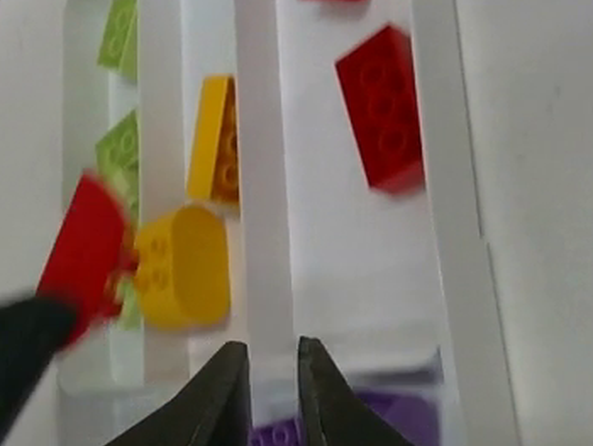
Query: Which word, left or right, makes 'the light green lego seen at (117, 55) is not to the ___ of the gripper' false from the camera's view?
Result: Left.
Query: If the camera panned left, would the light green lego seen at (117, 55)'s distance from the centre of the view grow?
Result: No.
